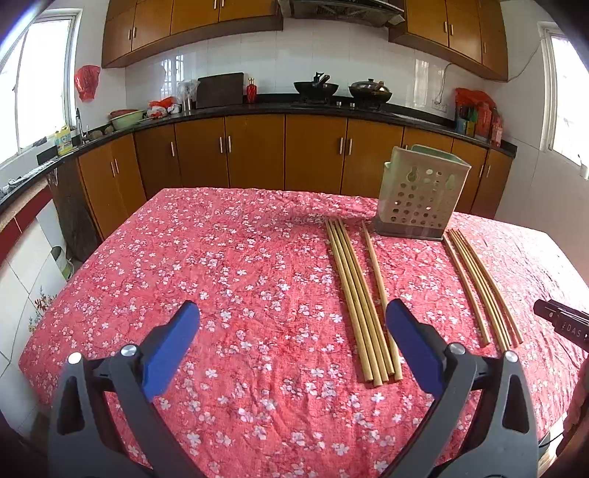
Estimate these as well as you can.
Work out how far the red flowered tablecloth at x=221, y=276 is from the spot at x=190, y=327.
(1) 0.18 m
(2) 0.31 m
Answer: (1) 0.18 m
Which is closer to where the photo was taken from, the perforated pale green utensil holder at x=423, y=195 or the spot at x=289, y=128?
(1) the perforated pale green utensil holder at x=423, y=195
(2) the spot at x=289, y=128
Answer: (1) the perforated pale green utensil holder at x=423, y=195
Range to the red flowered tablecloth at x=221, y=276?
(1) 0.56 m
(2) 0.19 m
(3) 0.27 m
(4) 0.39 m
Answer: (3) 0.27 m
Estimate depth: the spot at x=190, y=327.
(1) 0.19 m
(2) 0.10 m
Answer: (2) 0.10 m
